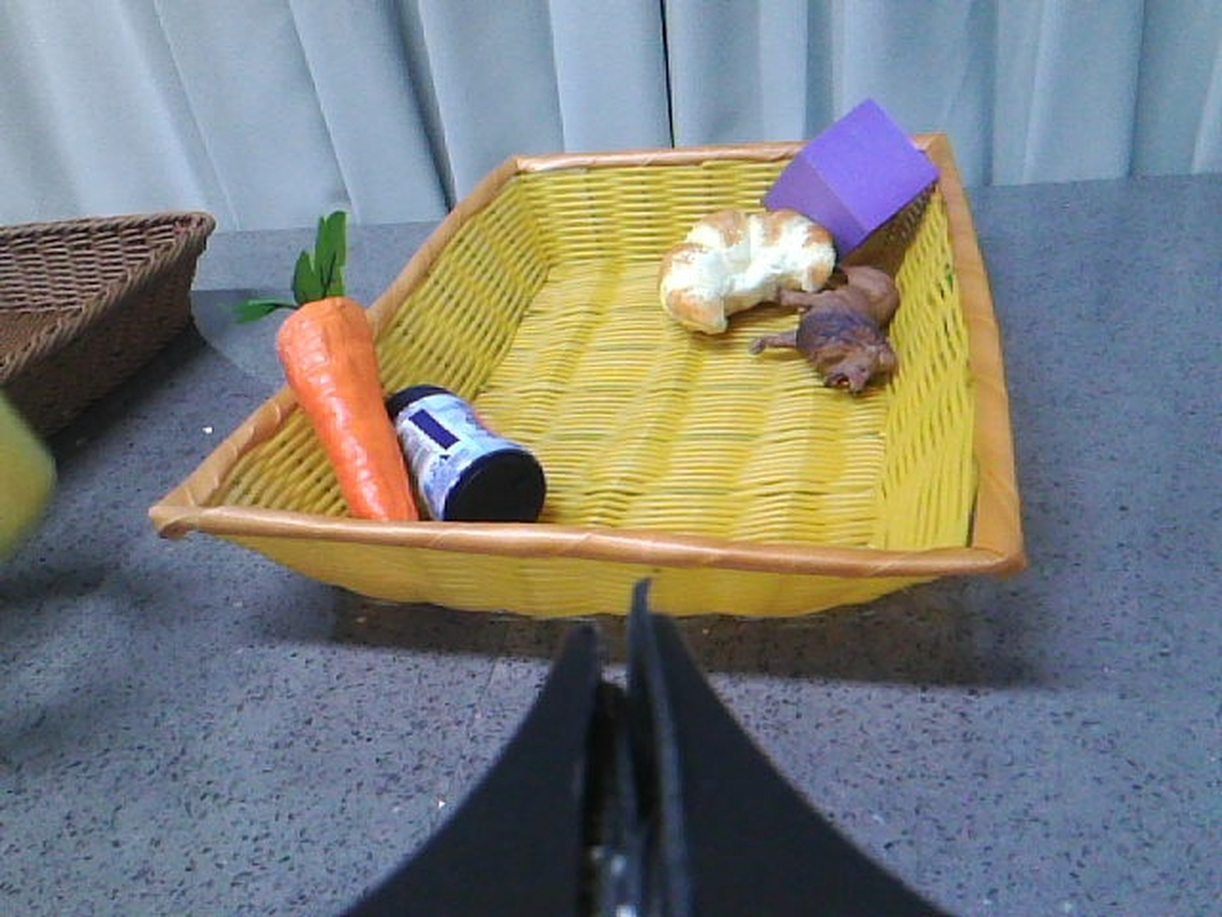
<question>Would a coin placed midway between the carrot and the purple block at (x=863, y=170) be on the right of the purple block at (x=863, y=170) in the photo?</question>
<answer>no</answer>
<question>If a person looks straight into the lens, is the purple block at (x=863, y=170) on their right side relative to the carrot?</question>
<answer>no</answer>
